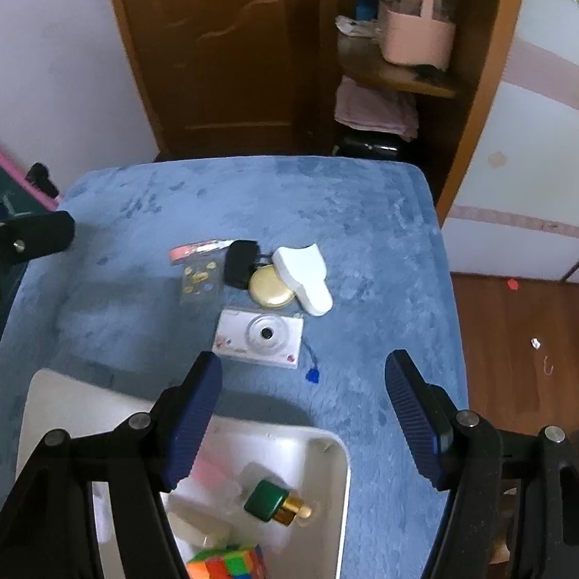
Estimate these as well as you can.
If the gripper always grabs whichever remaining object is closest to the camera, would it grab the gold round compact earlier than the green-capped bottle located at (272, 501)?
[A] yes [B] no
[B]
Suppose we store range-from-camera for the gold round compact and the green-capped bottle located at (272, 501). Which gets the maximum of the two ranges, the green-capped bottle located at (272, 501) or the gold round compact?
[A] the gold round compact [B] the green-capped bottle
[A]
